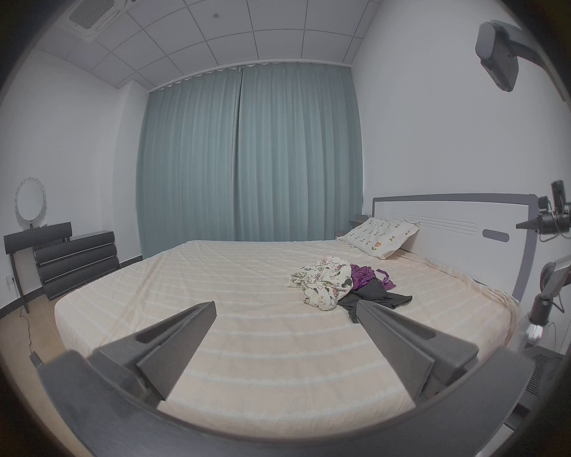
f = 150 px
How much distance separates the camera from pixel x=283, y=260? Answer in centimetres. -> Approx. 103.7 centimetres.
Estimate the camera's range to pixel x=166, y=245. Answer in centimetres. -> Approx. 195.4 centimetres.
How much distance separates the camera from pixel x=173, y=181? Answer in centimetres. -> Approx. 181.6 centimetres.
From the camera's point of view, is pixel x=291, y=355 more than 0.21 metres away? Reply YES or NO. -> YES.
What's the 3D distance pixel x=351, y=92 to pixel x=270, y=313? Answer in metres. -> Approx. 2.649 metres.
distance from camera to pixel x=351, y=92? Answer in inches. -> Approx. 63.2 inches.
